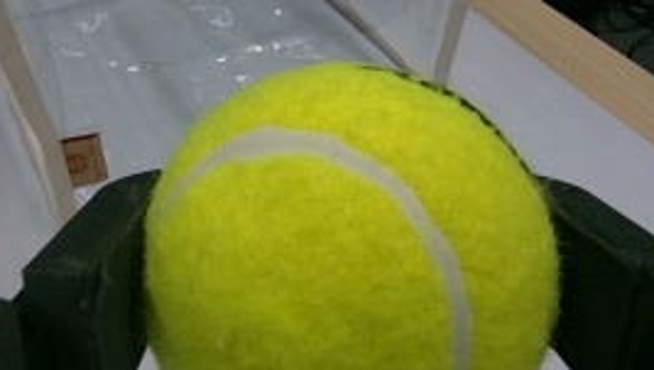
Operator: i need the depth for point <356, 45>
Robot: 38.7 cm
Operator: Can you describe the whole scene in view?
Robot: A bright yellow-green tennis ball with a pale curved seam fills much of the view, between two dark gripper fingers. Behind it is a clear, shiny plastic-looking container or sheet with pale edges, over a light surface. A strip of light wood runs along the upper right, and a small brown patch with a dark mark is at the left.
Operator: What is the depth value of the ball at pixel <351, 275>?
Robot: 6.4 cm
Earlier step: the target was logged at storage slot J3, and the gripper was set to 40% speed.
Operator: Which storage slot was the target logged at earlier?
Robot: The target was logged at storage slot J3.
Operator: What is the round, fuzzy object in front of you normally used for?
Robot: Playing tennis
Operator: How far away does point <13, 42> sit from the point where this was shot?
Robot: 18.5 cm
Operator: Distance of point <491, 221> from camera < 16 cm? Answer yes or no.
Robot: Yes
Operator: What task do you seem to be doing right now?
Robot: Gripping or picking up a ball
